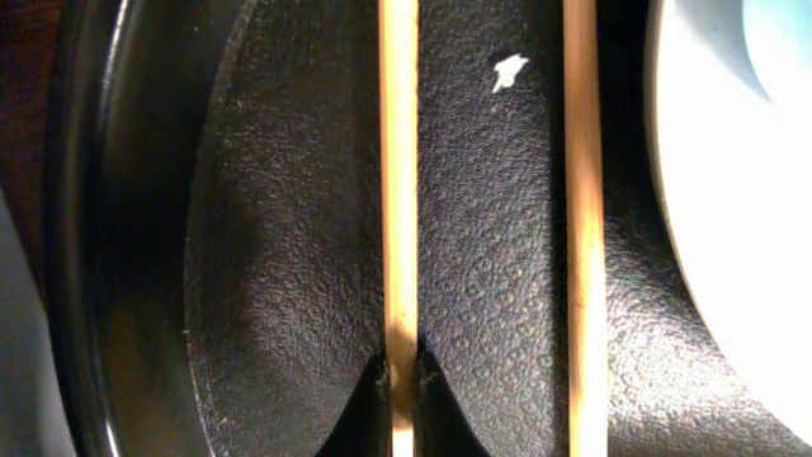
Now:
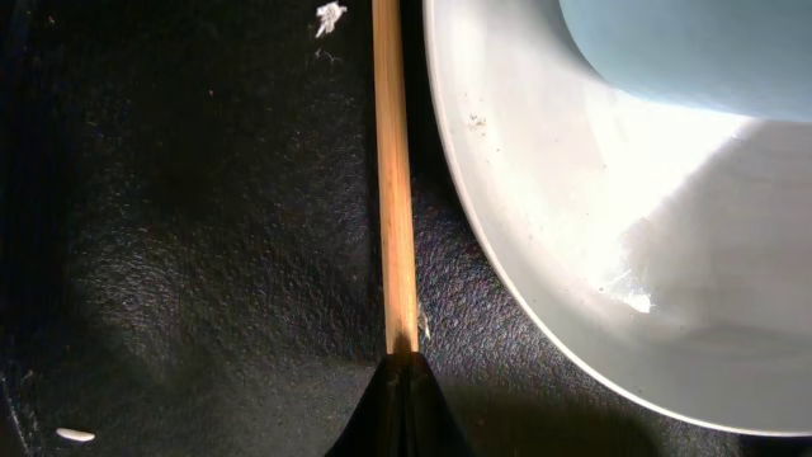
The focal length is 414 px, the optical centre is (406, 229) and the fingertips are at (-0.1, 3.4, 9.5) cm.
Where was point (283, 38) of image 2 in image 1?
[457, 96]
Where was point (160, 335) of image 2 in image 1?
[311, 361]
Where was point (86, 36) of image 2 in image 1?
[269, 114]
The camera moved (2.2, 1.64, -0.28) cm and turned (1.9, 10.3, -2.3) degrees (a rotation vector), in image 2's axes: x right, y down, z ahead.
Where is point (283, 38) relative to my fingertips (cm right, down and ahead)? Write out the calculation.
Match in image 1: (457, 96)
Lens distortion: small
With the camera's turn undone = (457, 96) rotated by (-1.9, -10.3, 2.3) degrees = (387, 113)
Shift in x = 387 - 283 = 104 px
Pixels from centre = 387 - 406 = -19 px
Depth = (focal length * move right - pixels from centre * move ahead) / shift = (414 * 2.2 - (-19) * (-0.28)) / 104 = (910.8 - 5.32) / 104 = 905.48 / 104 = 8.7 cm
Right of the camera = (x - centre x) * depth / focal length = (283 - 406) * 8.7 / 414 = -2.6 cm
Down from the camera = (y - centre y) * depth / focal length = (38 - 229) * 8.7 / 414 = -4.0 cm
Offset = (right, down, depth) - fingertips = (-2.6, -4.0, 8.7) - (-0.1, 3.4, 9.5) = (-2.5, -7.4, -0.8) cm
Would closing now pinch that exact spot? no
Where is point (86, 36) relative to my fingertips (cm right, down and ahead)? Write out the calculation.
Match in image 1: (269, 114)
Lens distortion: small
With the camera's turn undone = (269, 114) rotated by (-1.9, -10.3, 2.3) degrees = (187, 113)
Shift in x = 187 - 86 = 101 px
Pixels from centre = 187 - 406 = -219 px
Depth = (focal length * move right - pixels from centre * move ahead) / shift = (414 * 2.2 - (-219) * (-0.28)) / 101 = (910.8 - 61.32) / 101 = 849.48 / 101 = 8.4 cm
Right of the camera = (x - centre x) * depth / focal length = (86 - 406) * 8.4 / 414 = -6.5 cm
Down from the camera = (y - centre y) * depth / focal length = (36 - 229) * 8.4 / 414 = -3.9 cm
Offset = (right, down, depth) - fingertips = (-6.5, -3.9, 8.4) - (-0.1, 3.4, 9.5) = (-6.4, -7.3, -1.1) cm
Would closing now pinch that exact spot? no
